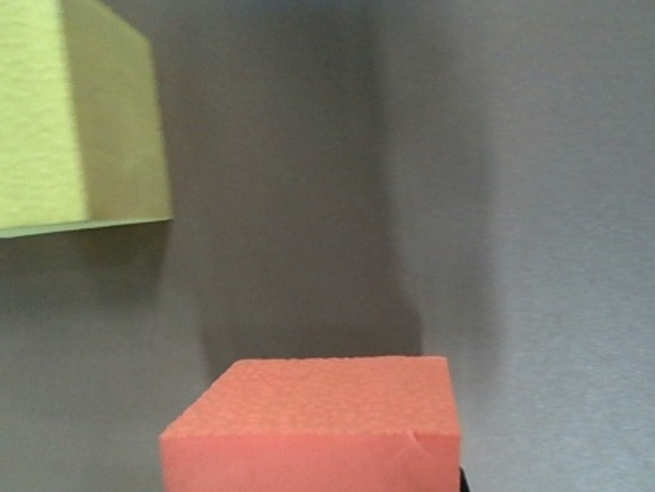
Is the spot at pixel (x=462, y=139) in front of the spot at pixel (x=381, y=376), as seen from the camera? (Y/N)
N.

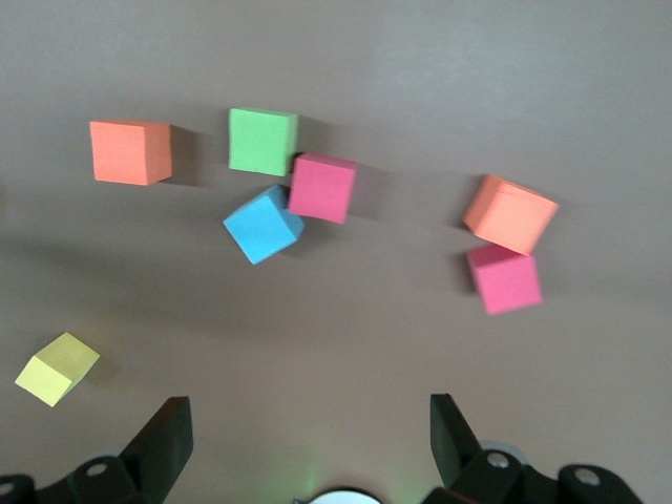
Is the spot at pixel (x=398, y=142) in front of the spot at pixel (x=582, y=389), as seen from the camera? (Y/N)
Y.

